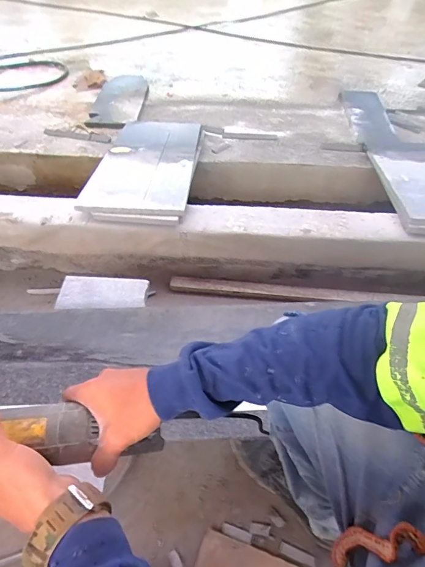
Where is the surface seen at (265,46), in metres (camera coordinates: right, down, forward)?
(0.273, -1.221, 1.892)

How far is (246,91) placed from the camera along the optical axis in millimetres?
1572

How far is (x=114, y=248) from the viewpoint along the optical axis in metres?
1.059

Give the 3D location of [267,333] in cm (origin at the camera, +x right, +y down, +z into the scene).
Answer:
(5.5, 4.9, 36.3)

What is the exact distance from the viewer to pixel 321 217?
1023 mm

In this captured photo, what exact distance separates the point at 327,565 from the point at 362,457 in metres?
0.469

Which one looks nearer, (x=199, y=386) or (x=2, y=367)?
(x=199, y=386)

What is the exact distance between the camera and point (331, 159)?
49.84 inches

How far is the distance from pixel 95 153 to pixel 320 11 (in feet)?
6.083

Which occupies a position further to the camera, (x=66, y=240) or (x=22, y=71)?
(x=22, y=71)

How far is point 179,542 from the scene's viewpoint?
72.1 cm

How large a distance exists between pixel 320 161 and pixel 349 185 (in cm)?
13.5

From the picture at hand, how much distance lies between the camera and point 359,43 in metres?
1.866

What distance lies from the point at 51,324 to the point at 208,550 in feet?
1.752

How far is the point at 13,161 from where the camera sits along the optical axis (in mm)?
1288

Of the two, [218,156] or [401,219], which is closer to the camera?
[401,219]

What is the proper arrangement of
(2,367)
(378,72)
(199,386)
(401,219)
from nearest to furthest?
(199,386) → (2,367) → (401,219) → (378,72)

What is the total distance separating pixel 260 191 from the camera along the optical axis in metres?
1.339

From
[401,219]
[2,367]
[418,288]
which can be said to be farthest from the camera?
[418,288]

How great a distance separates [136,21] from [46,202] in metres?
1.703

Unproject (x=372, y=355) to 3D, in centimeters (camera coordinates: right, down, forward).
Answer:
(14.1, 6.4, 32.5)

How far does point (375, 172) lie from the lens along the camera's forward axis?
122.7 centimetres

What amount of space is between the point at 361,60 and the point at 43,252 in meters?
1.684
